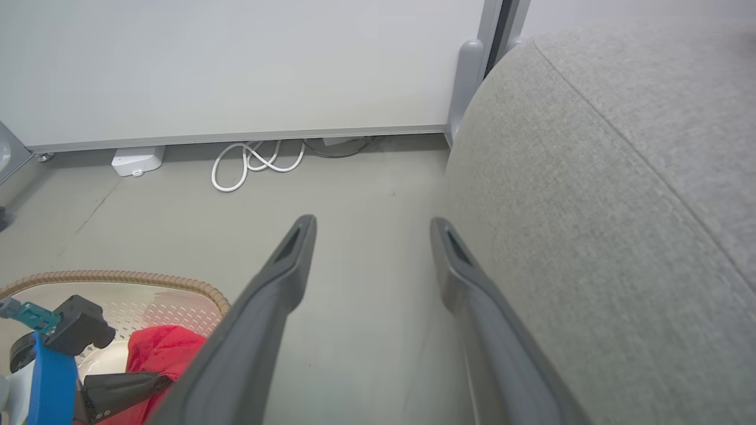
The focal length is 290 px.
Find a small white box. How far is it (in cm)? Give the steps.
Location: (136, 160)
Endpoints: (111, 163), (161, 160)
Size in pixels = sqrt((161 - 111)^2 + (163 - 160)^2) = 50 px
Physical size: about 10.1 cm
Distance = focal length * physical size / size in pixels = 290 * 10.1 / 50 = 58.6 cm
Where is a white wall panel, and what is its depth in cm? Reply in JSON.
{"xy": [236, 58], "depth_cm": 47.1}
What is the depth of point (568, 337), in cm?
12.6
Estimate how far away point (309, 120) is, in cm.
56.4
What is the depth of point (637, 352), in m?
0.097
